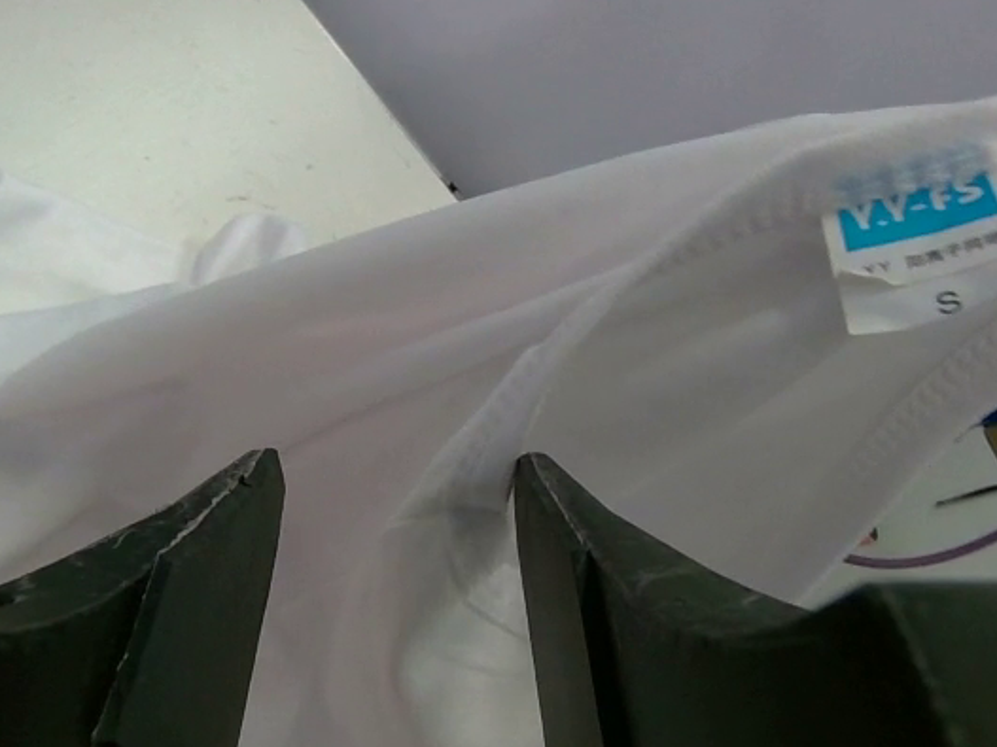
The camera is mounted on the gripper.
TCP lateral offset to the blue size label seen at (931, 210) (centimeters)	right by 9.2
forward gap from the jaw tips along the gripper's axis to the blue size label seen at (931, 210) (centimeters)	2.1
